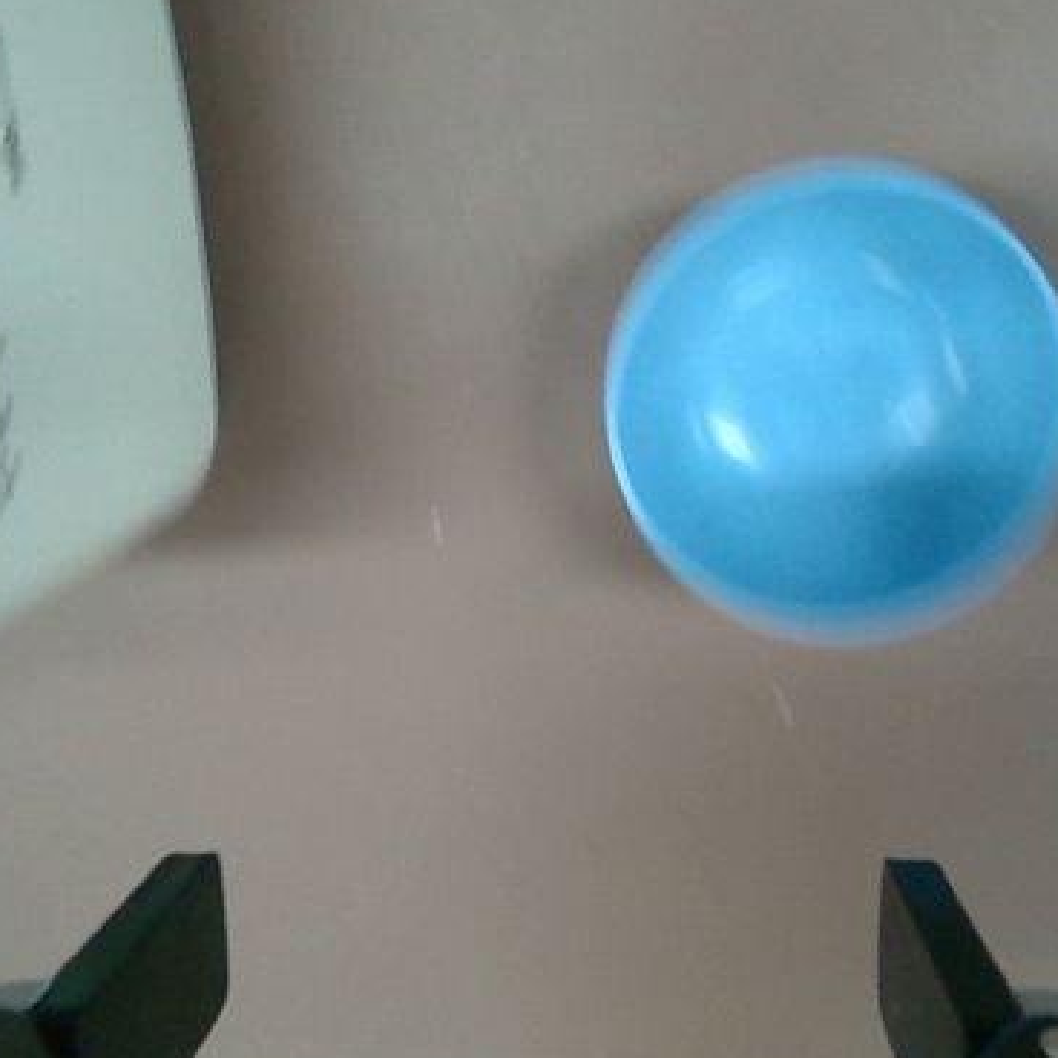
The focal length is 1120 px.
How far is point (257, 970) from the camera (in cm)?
43.4
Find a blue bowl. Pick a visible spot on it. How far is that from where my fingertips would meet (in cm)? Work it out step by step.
Where the fingertips would meet: at (551, 925), depth ≈ 16.4 cm
Blue bowl: at (846, 392), depth ≈ 35.6 cm
Ahead = object depth - fingertip depth = 35.6 - 16.4 = 19.2 cm
Right of the fingertips ≈ 8.2 cm
Down from the fingertips ≈ -9.8 cm
Straight-line distance = √(ahead² + right² + down²) = √(19.2² + 8.2² + (-9.8)²) = 23.1 cm
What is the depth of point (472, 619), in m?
0.397
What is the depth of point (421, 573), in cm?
39.3
